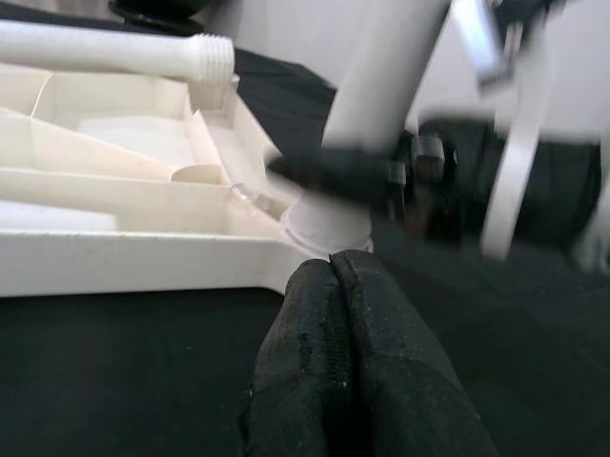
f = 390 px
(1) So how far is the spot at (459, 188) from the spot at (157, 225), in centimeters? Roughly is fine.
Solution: Just about 16 centimeters.
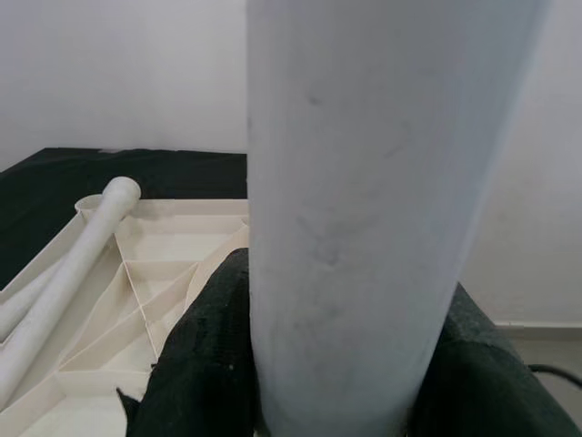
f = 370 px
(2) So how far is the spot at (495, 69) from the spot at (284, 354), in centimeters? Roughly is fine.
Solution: Just about 5 centimeters.
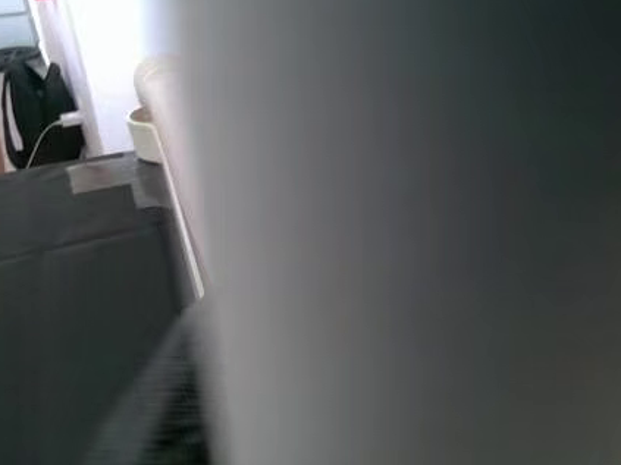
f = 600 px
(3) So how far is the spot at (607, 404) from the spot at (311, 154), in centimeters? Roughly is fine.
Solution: Just about 4 centimeters.
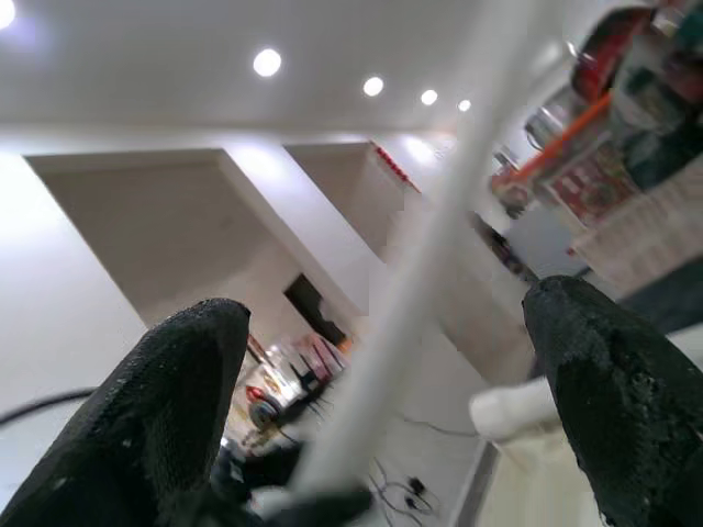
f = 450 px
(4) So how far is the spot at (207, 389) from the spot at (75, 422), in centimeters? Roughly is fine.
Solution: Just about 2 centimeters.
